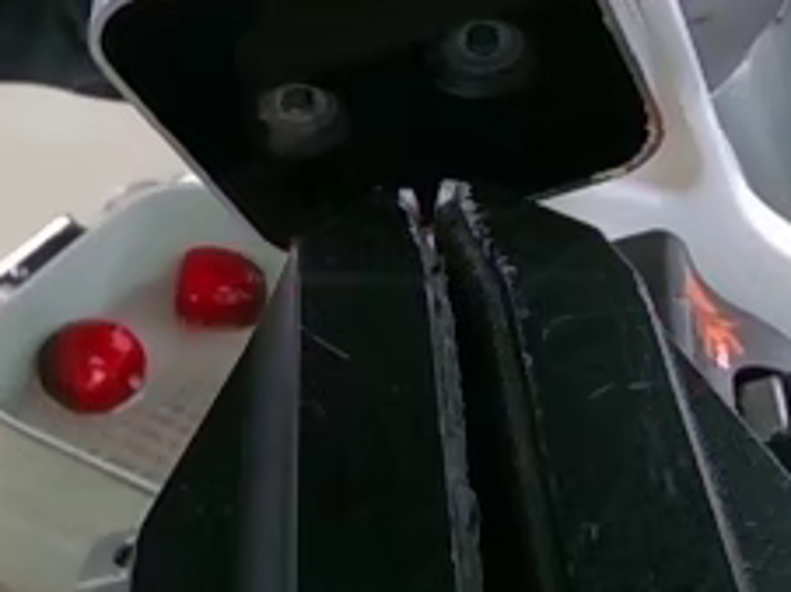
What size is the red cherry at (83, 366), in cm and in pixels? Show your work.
True size ≈ 3.2 cm
Edges: (36, 366), (145, 366)
Size in pixels = 145 − 36 = 109 px
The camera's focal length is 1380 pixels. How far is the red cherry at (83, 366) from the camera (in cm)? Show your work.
Distance = focal length × true size ÷ size in pixels = 1380 × 3.2 ÷ 109 = 40.5 cm
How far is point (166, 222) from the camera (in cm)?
46.2
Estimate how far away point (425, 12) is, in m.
0.114
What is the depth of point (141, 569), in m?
0.064
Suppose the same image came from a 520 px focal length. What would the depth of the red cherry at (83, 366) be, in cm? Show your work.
Distance = focal length × true size ÷ size in pixels = 520 × 3.2 ÷ 109 = 15.3 cm
